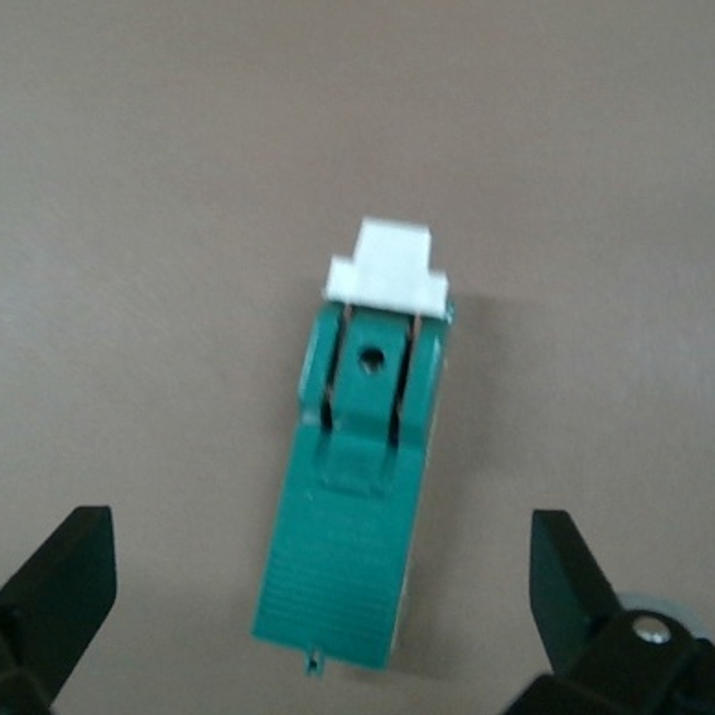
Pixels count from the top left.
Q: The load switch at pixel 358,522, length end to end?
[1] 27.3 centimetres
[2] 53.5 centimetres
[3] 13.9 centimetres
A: [3] 13.9 centimetres
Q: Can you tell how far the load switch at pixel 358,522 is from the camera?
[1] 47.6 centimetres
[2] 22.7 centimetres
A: [2] 22.7 centimetres
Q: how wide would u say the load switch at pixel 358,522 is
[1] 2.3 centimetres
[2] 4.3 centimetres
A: [2] 4.3 centimetres
